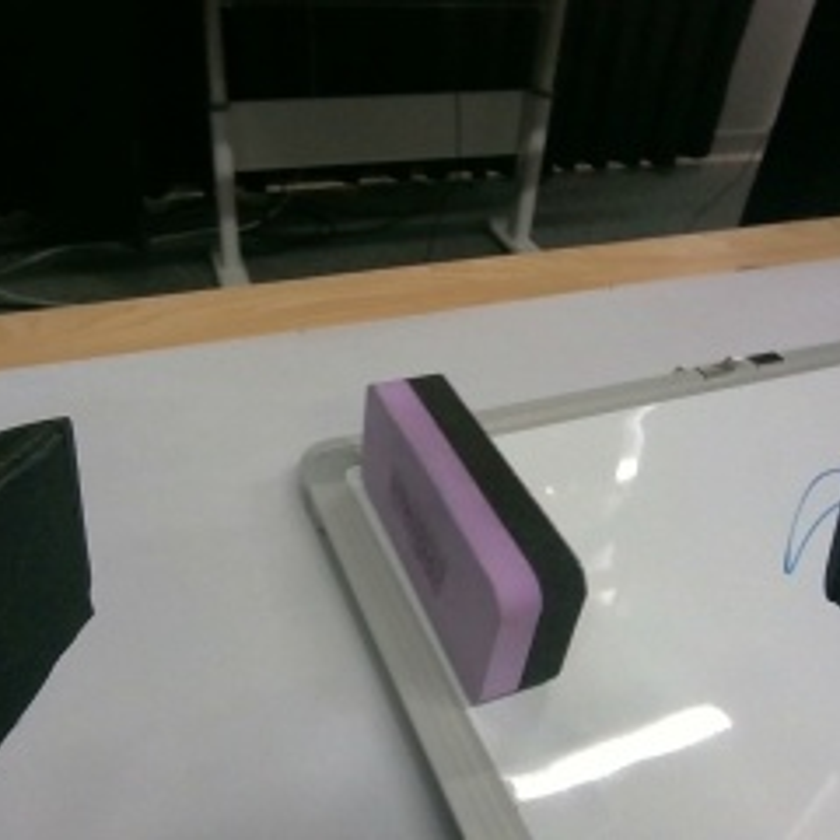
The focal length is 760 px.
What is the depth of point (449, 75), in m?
1.77
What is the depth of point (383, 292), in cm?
48.1
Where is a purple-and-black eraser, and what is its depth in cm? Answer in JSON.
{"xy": [484, 554], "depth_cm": 20.6}
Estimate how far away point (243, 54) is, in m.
1.62
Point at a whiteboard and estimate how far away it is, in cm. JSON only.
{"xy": [722, 726], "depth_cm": 22.5}
